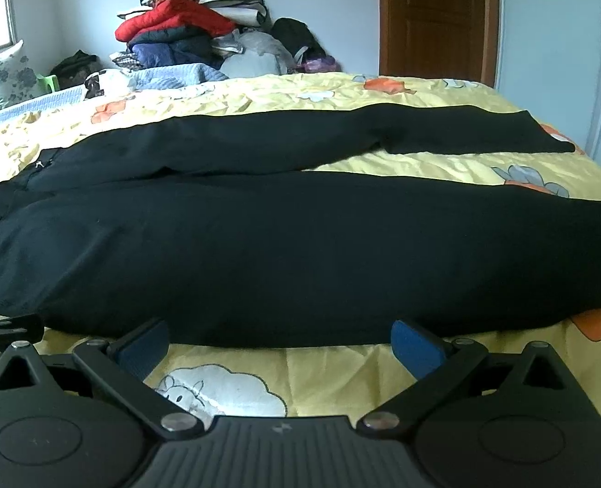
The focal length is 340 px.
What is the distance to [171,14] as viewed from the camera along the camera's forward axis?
1.466 m

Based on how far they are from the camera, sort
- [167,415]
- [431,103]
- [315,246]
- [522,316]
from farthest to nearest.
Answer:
1. [431,103]
2. [315,246]
3. [522,316]
4. [167,415]

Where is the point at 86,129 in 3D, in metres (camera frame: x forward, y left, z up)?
(0.520, 0.393, 0.213)

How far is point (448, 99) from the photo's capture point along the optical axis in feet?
1.789

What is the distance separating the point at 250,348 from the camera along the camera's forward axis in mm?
173

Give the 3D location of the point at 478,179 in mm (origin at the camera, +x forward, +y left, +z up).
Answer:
(308, -179, 64)

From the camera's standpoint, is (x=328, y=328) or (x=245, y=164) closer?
(x=328, y=328)

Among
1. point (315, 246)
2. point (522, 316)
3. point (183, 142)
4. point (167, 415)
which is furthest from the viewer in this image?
point (183, 142)

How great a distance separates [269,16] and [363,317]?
8.309 ft

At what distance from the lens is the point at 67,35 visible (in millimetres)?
2017

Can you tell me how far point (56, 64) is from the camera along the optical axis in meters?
2.033

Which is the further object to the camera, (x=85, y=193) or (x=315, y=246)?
(x=85, y=193)

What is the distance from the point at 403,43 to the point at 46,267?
100.26 inches

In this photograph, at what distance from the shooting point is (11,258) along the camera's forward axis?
222 millimetres

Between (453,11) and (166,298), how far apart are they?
8.830 ft

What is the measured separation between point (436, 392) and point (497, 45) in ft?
5.312

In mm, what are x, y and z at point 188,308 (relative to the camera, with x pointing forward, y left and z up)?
(187, 64, -37)

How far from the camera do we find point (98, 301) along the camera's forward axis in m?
0.186

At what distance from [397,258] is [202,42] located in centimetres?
194.8

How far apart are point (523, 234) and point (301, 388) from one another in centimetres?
20.3

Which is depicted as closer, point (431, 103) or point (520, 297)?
point (520, 297)

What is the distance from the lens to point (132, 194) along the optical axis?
0.275 metres

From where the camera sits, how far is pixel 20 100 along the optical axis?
1530 mm
